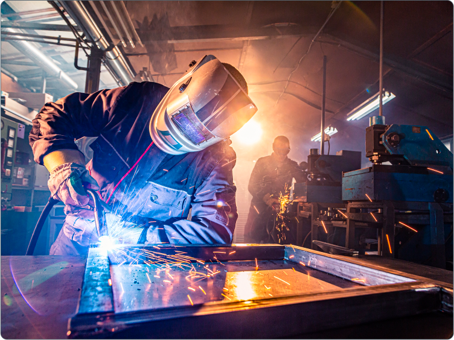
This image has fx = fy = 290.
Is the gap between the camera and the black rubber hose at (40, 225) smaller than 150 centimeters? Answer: yes
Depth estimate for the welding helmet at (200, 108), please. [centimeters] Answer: ~83.8 centimeters
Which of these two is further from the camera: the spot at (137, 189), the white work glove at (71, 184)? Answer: the spot at (137, 189)
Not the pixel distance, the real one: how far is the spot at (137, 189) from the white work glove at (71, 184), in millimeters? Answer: ~253 millimeters
